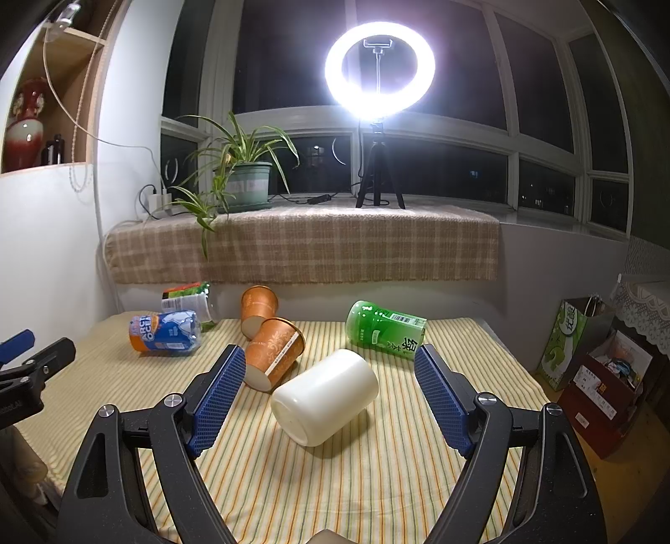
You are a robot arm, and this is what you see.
### Can you tell how far the white cup at (326, 398) is from the camera? A rough figure will do. Write numbers in words.
Twenty-two centimetres.

### The striped tablecloth at (335, 481) and the white cup at (326, 398): distance? A rough figure will do. Write numbers in words.
Nine centimetres.

### Compare the depth of the surface at (376, 115) and the green bottle at (385, 331). Which is farther?
The surface at (376, 115).

### What depth does the camera see the striped tablecloth at (335, 481) at? A rough figure will do. Write numbers in words.
Eighteen centimetres.

### is the surface at (184, 142) behind the surface at (223, 227) depth-wise
(yes/no)
Yes.

